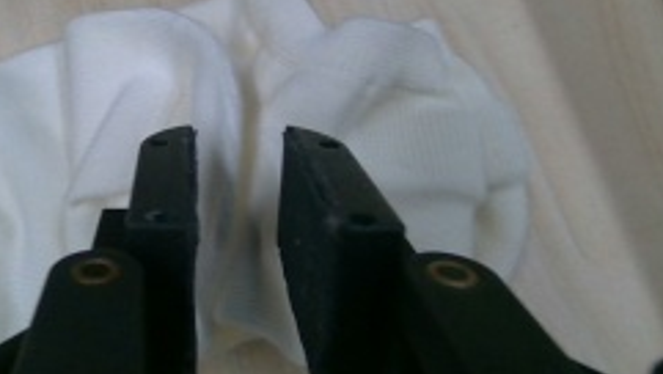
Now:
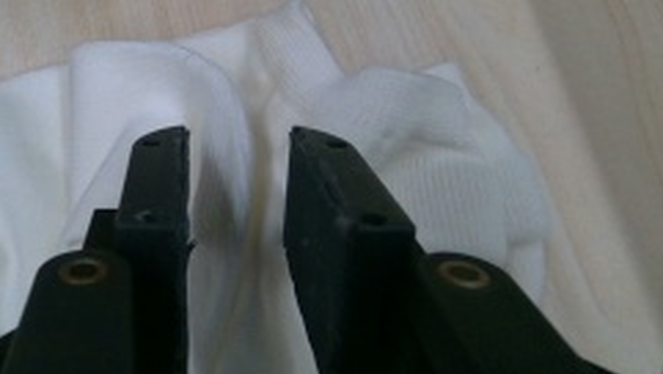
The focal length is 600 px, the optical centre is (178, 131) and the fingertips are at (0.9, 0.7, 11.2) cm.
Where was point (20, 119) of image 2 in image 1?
[20, 94]
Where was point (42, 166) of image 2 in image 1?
[43, 136]
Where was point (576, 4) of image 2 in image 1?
out of view
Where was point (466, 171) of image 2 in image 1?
[446, 117]
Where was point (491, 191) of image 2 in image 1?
[470, 135]
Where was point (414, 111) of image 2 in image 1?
[395, 59]
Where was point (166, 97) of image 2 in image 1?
[156, 60]
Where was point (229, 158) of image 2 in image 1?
[218, 117]
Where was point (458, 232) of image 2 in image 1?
[439, 175]
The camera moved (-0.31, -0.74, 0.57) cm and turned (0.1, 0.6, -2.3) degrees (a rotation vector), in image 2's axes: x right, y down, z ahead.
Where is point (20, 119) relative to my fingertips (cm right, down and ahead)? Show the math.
Match in image 1: (20, 94)
Lens distortion: small
With the camera's turn undone = (20, 94) rotated by (-0.1, -0.6, 2.3) degrees = (15, 88)
Shift in y = 88 - 119 = -31 px
Pixels from centre = 88 - 131 = -43 px
Depth = (focal length · move down - pixels from centre · move ahead) / shift = (600 · (-0.74) - (-43) · 0.57) / (-31) = (-444 - (-24.51)) / (-31) = -419.49 / (-31) = 13.5 cm
Right of the camera = (x - centre x) · depth / focal length = (20 - 178) · 13.5 / 600 = -3.6 cm
Down from the camera = (y - centre y) · depth / focal length = (119 - 131) · 13.5 / 600 = -0.3 cm
Offset = (right, down, depth) - fingertips = (-3.6, -0.3, 13.5) - (0.9, 0.7, 11.2) = (-4.5, -1.0, 2.3) cm
Between the fingers? no
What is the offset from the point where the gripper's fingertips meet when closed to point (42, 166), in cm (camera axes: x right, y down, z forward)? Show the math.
Match in image 1: (43, 136)
Lens distortion: small
With the camera's turn undone = (43, 136) rotated by (-0.1, -0.6, 2.3) degrees = (36, 131)
Shift in y = 131 - 166 = -35 px
Pixels from centre = 131 - 131 = 0 px
Depth = (focal length · move down - pixels from centre · move ahead) / shift = (600 · (-0.74) - 0 · 0.57) / (-35) = (-444 - 0) / (-35) = -444 / (-35) = 12.7 cm
Right of the camera = (x - centre x) · depth / focal length = (42 - 178) · 12.7 / 600 = -2.9 cm
Down from the camera = (y - centre y) · depth / focal length = (166 - 131) · 12.7 / 600 = 0.7 cm
Offset = (right, down, depth) - fingertips = (-2.9, 0.7, 12.7) - (0.9, 0.7, 11.2) = (-3.8, 0.0, 1.5) cm
Between the fingers? maybe
